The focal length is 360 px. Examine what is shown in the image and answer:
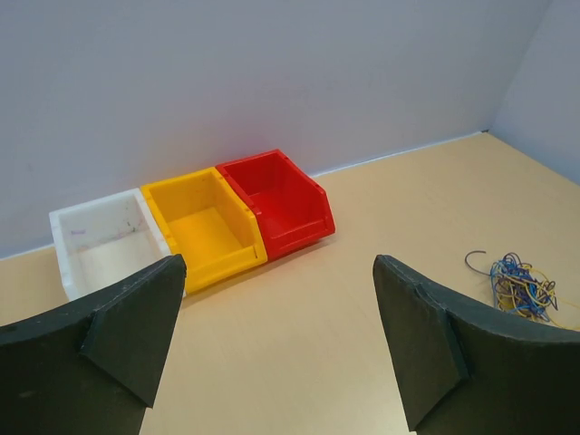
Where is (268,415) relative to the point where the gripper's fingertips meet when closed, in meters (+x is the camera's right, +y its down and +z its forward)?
(-0.020, 0.192, 0.231)

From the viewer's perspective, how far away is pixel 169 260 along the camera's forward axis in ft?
0.446

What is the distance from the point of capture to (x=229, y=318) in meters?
0.466

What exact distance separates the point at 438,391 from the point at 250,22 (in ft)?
1.654

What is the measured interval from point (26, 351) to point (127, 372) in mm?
41

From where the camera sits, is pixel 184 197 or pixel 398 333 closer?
pixel 398 333

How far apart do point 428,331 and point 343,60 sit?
1.874 feet

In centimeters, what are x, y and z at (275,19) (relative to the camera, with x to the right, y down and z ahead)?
(-2.4, -28.0, 48.5)

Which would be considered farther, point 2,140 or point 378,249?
point 378,249

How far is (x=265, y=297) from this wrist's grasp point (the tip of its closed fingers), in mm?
355

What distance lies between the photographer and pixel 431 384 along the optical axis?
0.091 meters

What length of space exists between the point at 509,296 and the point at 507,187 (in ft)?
1.037

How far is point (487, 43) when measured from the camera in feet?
2.315

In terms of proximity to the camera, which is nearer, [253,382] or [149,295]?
[149,295]

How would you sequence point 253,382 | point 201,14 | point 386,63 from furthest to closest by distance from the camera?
point 386,63 → point 201,14 → point 253,382

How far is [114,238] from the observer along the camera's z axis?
1.815 ft

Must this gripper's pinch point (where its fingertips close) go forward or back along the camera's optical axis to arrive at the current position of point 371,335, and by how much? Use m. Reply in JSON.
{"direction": "forward", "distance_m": 0.308}

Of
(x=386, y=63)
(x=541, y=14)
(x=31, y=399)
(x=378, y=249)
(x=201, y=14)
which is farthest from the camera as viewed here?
(x=541, y=14)

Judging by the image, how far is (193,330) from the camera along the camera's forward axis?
1.476ft

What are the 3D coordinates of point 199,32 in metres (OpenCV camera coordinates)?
(-0.119, -0.245, 0.452)

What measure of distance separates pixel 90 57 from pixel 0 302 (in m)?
0.338

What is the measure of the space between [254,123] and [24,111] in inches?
12.00

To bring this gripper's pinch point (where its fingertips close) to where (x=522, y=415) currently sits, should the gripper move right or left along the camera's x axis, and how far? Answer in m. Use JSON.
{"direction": "right", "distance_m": 0.045}

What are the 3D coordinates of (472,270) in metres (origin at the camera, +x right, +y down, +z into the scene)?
(0.279, 0.074, 0.547)

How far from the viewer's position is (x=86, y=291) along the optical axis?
45.5 centimetres

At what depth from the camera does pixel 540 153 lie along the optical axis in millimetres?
815

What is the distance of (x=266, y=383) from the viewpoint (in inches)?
15.96
